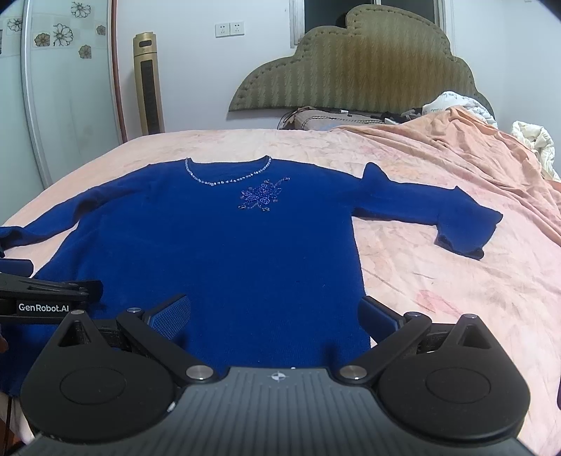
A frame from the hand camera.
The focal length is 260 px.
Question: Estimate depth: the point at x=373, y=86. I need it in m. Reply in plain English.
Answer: The camera is separated from the point at x=373, y=86 by 1.316 m.

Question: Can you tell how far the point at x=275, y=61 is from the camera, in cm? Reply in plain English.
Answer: The estimated depth of the point at x=275, y=61 from the camera is 122.8 cm.

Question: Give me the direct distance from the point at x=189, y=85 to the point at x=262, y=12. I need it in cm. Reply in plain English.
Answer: The vector from the point at x=189, y=85 to the point at x=262, y=12 has a length of 61.8 cm.

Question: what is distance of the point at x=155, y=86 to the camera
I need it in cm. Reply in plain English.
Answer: The point at x=155, y=86 appears at a camera distance of 118.5 cm.

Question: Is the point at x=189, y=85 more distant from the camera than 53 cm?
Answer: yes

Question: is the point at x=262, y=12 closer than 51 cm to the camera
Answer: no

